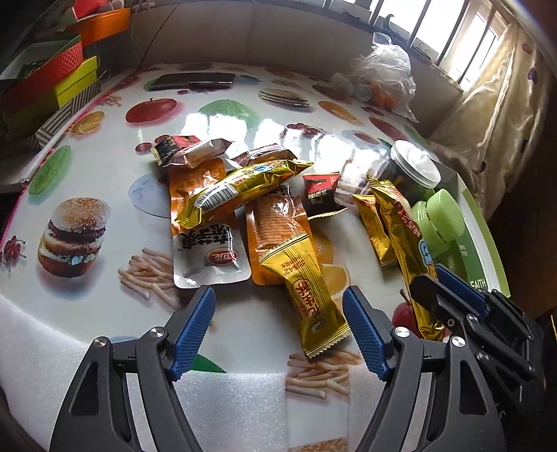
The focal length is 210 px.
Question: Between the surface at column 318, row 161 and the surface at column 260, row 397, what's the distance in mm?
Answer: Around 238mm.

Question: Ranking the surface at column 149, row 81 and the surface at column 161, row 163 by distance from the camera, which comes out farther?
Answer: The surface at column 149, row 81 is further.

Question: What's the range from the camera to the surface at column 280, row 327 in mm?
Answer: The depth is 137mm.

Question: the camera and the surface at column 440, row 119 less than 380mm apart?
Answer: No.

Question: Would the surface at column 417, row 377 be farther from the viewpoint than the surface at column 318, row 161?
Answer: No.

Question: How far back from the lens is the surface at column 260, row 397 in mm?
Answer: Looks like 105mm.

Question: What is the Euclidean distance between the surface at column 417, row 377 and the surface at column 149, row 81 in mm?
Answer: My estimate is 545mm.

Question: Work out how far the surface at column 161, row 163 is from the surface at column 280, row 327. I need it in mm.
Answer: Approximately 177mm.

